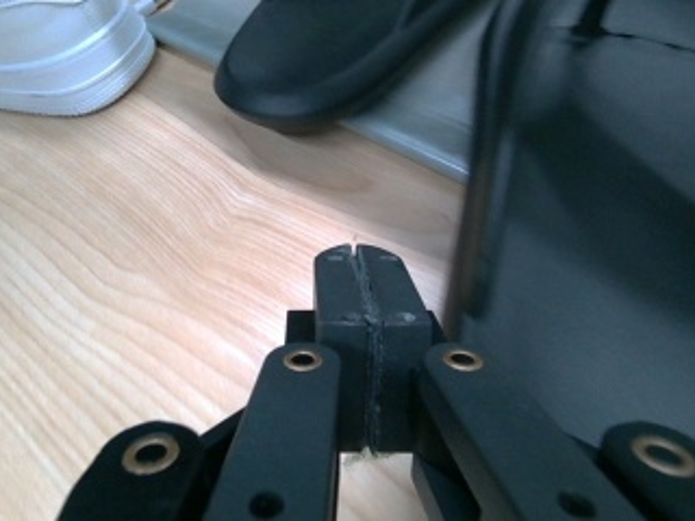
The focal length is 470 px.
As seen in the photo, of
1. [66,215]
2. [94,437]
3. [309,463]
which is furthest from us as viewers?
[66,215]

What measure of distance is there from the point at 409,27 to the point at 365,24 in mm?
20

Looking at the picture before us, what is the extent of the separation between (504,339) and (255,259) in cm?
10.7

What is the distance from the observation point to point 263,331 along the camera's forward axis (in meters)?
0.188

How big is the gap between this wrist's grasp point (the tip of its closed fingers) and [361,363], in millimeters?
36

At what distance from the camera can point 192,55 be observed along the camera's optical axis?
0.294 metres

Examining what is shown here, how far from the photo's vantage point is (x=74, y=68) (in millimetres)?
256

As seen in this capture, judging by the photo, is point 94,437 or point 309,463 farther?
point 94,437

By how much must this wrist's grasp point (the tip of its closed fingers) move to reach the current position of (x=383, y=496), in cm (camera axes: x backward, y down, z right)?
(-3.9, 6.9, 1.0)

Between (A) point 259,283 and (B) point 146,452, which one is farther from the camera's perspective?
(A) point 259,283

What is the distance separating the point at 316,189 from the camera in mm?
222

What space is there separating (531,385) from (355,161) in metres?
0.125

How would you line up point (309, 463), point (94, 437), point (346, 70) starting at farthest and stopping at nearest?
1. point (346, 70)
2. point (94, 437)
3. point (309, 463)

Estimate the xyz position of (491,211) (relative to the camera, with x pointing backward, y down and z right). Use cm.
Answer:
(-19.6, -2.0, 5.8)

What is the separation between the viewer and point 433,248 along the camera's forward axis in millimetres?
196

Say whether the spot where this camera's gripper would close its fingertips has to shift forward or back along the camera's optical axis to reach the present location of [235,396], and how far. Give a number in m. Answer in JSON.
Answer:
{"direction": "forward", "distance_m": 0.063}

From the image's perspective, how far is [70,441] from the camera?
175mm

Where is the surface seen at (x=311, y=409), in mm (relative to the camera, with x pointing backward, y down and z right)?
(-60, 19, -5)

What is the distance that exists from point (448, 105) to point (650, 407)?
0.151 meters

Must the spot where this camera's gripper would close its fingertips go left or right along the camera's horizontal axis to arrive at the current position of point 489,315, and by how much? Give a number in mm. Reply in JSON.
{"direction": "right", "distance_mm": 51}

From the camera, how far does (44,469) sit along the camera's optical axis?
170 millimetres

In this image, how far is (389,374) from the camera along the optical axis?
7.8 centimetres

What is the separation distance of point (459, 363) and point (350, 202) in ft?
0.489

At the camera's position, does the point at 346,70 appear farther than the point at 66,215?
No

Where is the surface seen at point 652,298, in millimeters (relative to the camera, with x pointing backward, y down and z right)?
(-171, 13, 106)

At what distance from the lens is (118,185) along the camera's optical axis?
0.803ft

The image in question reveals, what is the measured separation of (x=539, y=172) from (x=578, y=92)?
50mm
